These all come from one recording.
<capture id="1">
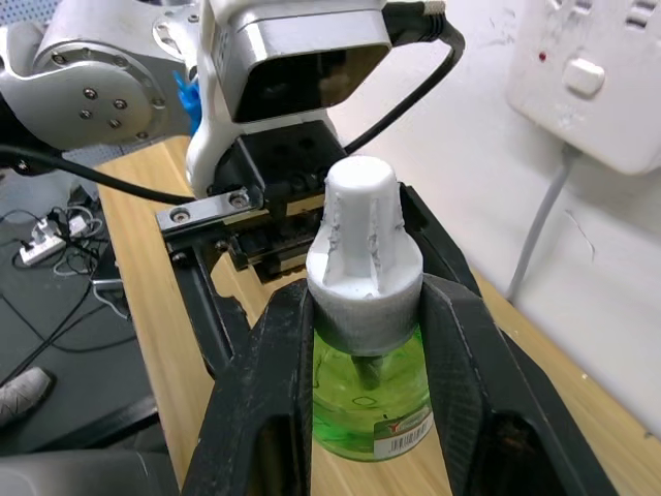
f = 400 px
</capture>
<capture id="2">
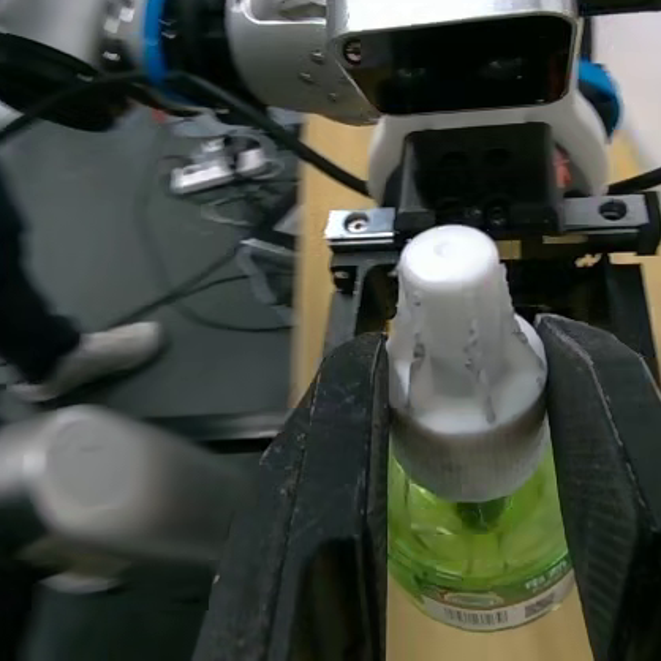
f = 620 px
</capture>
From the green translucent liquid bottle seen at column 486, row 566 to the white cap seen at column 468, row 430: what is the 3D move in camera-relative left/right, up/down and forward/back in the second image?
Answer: left by 0.005 m, up by 0.029 m, back by 0.021 m
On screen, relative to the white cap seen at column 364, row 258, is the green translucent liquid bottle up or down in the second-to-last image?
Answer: down
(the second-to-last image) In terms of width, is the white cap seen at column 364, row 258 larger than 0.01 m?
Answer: yes
